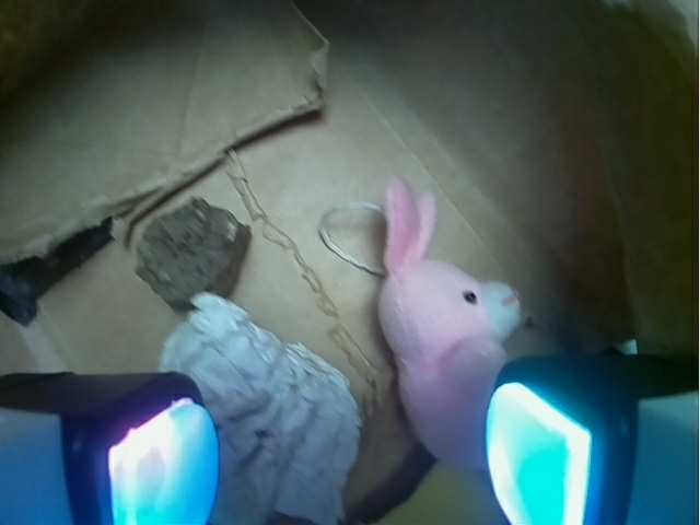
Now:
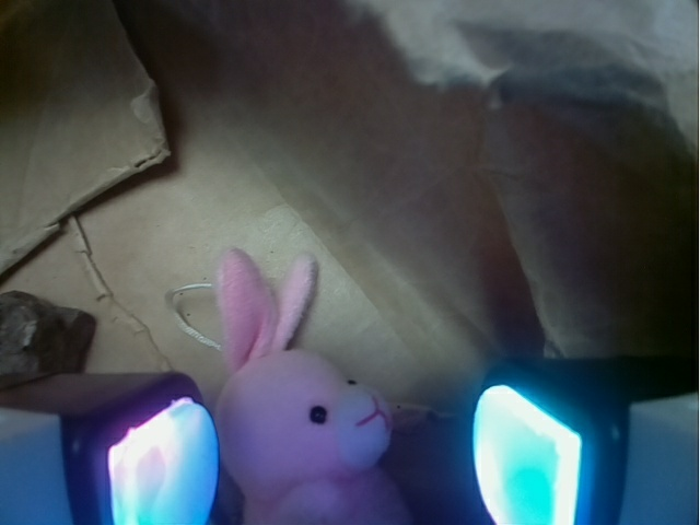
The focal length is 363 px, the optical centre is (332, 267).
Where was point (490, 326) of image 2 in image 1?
[572, 255]
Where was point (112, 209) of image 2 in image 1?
[265, 146]
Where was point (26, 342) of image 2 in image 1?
[231, 238]
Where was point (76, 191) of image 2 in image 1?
[236, 129]
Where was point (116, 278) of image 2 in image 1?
[269, 203]
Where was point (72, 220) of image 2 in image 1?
[232, 152]
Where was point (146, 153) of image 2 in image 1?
[305, 100]
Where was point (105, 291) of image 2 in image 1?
[260, 212]
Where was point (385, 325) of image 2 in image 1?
[487, 252]
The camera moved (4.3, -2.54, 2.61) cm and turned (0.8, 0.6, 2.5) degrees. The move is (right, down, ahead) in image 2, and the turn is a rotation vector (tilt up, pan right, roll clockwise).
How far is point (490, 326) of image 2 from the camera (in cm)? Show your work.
In image 1: (572, 255)
Lens distortion: too large to triangulate
Estimated depth ≈ 11.3 cm
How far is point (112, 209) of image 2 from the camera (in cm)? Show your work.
In image 1: (265, 146)
Lens distortion: too large to triangulate
Estimated depth ≈ 11.6 cm
